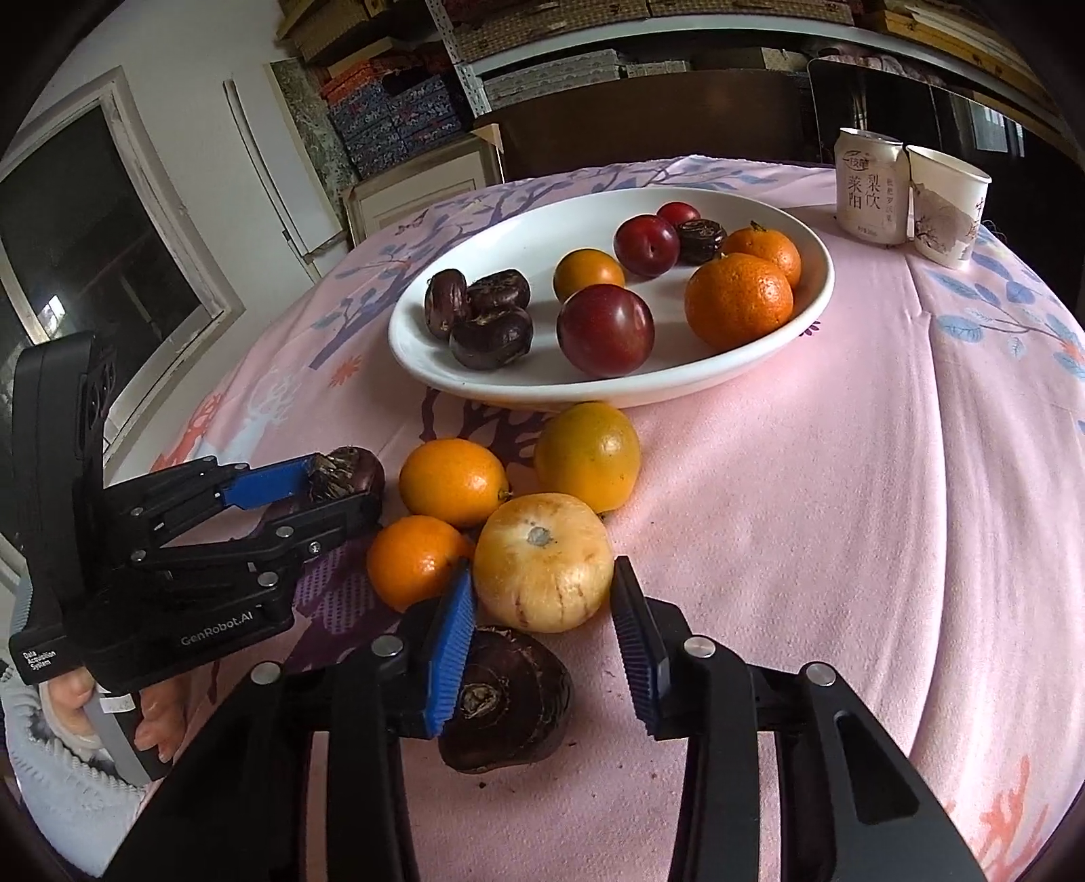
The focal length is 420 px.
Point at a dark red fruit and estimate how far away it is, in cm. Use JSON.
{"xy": [604, 326], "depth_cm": 15.3}
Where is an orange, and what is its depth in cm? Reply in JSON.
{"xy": [412, 555], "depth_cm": 12.1}
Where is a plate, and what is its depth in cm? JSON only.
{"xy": [529, 243], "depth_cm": 29.6}
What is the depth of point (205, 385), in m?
0.925
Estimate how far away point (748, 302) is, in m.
0.136
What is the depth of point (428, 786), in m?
0.100
